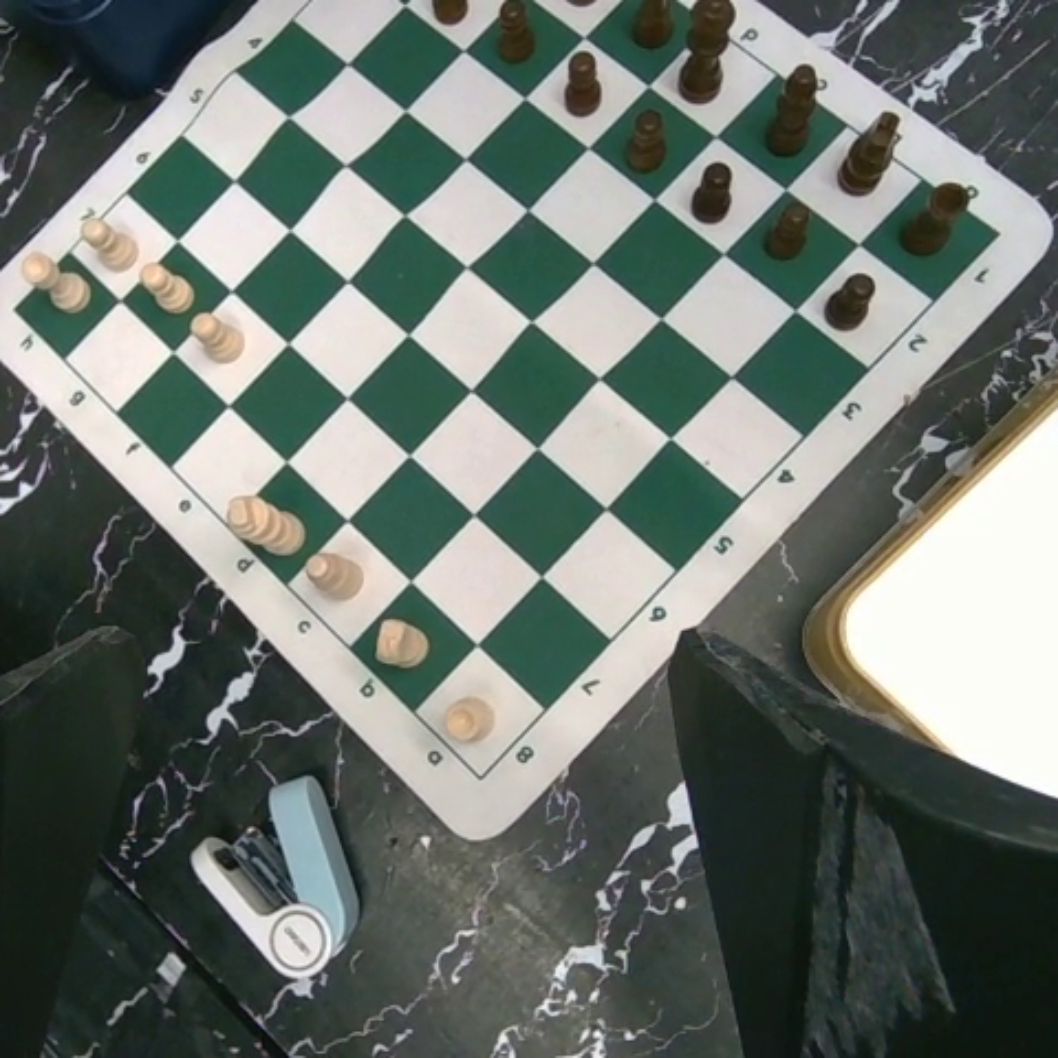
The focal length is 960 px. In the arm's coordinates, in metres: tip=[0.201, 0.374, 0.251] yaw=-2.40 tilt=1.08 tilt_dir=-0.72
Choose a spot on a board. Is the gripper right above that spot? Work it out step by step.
Board: at (547, 397)
Going straight down, the gripper lands at: (533, 697)
Offset right in the image ≈ 0.008 m
Offset up in the image ≈ 0.120 m
Image right, in the arm's axes = (cos(yaw), sin(yaw)) = (cos(-2.40), sin(-2.40)) = (-0.737, -0.675)
Image up, in the arm's axes = (-sin(yaw), cos(yaw)) = (0.675, -0.737)
Move = offset right × image right + offset up × image up = 0.008 × (-0.737, -0.675) + 0.120 × (0.675, -0.737) = (0.075, -0.094) m
Target = tip + move = (0.201, 0.374) + (0.075, -0.094) = (0.276, 0.280) m
Distance to move = √(0.075² + (-0.094)²) = 0.120 m
Lined up (within 0.02 m)? 0.120 ≥ 0.02, so no
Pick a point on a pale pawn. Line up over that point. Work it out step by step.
Pale pawn: at (67, 292)
Going straight down, the gripper lands at: (533, 697)
Offset right in the image ≈ -0.202 m
Offset up in the image ≈ 0.179 m
Image right, in the arm's axes = (cos(yaw), sin(yaw)) = (cos(-2.40), sin(-2.40)) = (-0.737, -0.675)
Image up, in the arm's axes = (-sin(yaw), cos(yaw)) = (0.675, -0.737)
Move = offset right × image right + offset up × image up = -0.202 × (-0.737, -0.675) + 0.179 × (0.675, -0.737) = (0.270, 0.004) m
Target = tip + move = (0.201, 0.374) + (0.270, 0.004) = (0.471, 0.378) m
Distance to move = √(0.270² + 0.004²) = 0.270 m
Lined up already (within 0.02 m)? 0.270 ≥ 0.02, so no
